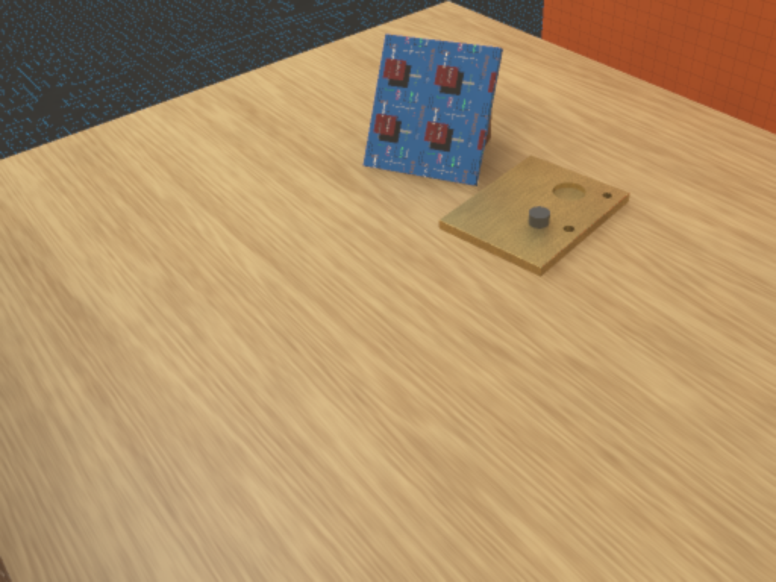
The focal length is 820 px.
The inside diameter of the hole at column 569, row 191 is 3.2 centimetres.
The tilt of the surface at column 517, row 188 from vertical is 90 degrees.
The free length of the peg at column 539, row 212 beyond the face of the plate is 1.1 centimetres.
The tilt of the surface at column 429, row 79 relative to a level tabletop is 56 degrees.
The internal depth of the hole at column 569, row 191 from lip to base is 0.6 centimetres.
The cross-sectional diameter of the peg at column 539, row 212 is 1.9 centimetres.
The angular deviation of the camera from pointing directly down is 50 degrees.
